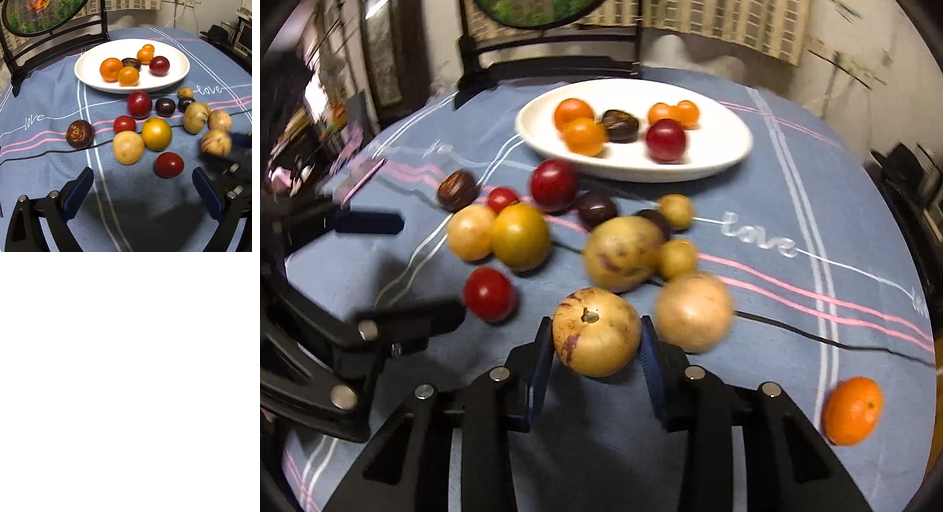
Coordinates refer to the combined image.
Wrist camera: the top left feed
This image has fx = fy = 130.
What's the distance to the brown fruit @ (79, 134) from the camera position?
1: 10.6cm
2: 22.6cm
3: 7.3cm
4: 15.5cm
4
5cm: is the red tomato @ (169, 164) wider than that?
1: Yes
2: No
2
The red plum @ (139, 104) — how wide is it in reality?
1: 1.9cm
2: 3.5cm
2
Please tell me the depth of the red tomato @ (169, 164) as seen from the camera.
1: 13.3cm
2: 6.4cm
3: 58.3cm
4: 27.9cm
1
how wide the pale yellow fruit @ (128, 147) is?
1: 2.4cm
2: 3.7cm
2
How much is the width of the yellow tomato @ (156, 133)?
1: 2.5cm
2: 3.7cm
2
